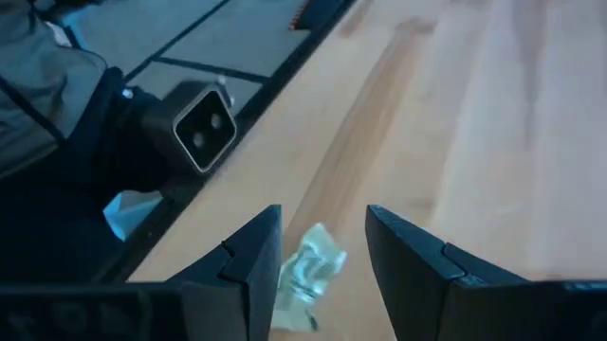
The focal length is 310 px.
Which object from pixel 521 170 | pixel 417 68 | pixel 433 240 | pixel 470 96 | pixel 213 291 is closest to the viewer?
pixel 213 291

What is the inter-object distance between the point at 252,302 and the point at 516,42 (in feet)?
1.054

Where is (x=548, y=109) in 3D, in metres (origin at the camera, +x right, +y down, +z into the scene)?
(0.175, -0.042, 0.216)

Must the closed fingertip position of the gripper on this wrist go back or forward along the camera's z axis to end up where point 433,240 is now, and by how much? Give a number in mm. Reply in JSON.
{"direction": "back", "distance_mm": 31}

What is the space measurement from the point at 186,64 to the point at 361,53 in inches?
69.34

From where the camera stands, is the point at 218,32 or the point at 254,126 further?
the point at 218,32

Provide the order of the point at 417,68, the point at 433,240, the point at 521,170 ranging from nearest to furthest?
the point at 433,240 → the point at 521,170 → the point at 417,68

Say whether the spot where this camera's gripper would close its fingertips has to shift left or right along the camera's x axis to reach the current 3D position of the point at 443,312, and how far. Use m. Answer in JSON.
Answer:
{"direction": "right", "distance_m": 0.018}

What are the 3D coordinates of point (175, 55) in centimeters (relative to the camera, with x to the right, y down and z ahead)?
(-76.2, -69.3, 187.2)

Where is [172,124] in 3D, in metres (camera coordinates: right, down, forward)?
(-0.072, -0.025, 0.173)

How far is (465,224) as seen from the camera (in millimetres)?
170

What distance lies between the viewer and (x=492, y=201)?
0.176 meters

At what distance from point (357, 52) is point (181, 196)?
0.666 ft

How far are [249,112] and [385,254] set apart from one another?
18.7 cm

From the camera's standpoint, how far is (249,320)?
0.061 meters

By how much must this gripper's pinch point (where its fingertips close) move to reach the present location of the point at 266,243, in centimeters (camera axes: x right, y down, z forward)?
(-1.9, -0.1, -3.5)

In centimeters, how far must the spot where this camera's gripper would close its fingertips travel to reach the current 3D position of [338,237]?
6.8

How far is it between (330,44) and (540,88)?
0.592 feet

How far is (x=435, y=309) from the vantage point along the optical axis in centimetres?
6.5

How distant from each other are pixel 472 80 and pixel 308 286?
0.683 feet

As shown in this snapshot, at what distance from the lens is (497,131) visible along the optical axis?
209 mm

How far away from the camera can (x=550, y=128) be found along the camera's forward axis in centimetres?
20.5

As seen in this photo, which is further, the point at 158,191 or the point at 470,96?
the point at 470,96

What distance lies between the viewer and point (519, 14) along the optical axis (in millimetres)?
300

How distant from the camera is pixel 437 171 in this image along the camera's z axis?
194 millimetres

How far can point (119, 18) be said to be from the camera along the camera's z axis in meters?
2.337

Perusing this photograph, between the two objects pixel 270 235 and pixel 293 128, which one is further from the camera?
pixel 293 128
